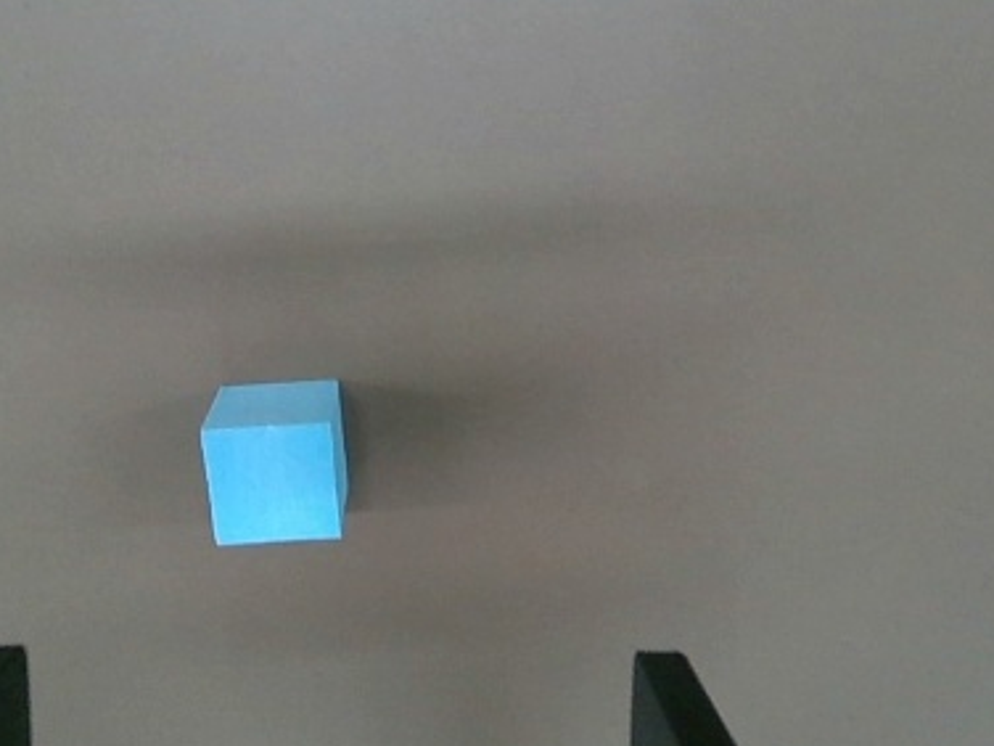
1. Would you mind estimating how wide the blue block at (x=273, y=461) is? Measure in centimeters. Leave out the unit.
6.7
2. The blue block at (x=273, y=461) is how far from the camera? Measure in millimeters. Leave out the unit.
481
